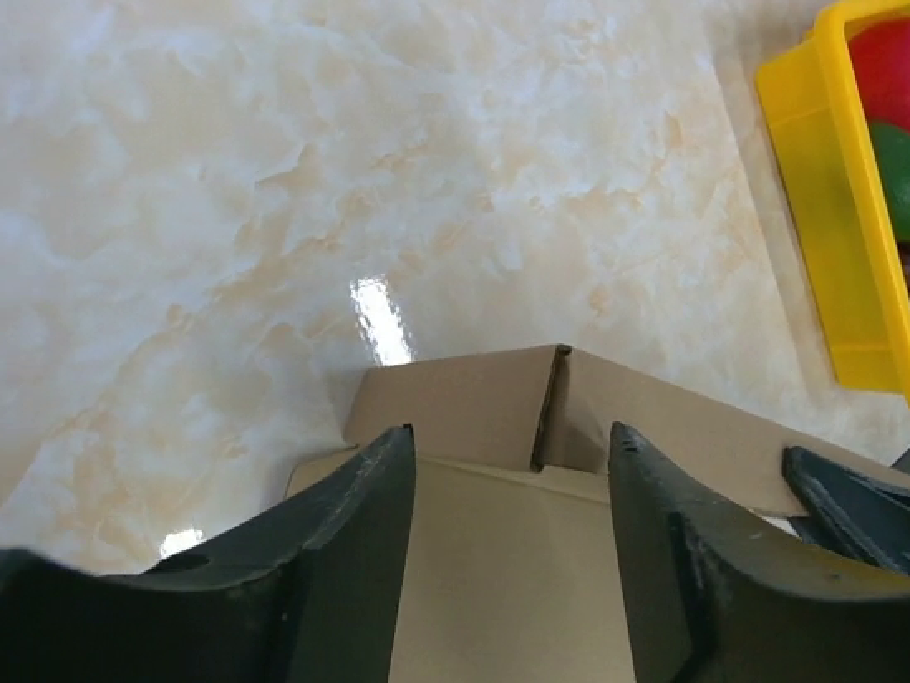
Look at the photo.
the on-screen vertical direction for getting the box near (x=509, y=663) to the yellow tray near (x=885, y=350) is up
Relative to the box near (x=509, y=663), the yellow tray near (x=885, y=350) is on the right in the image.
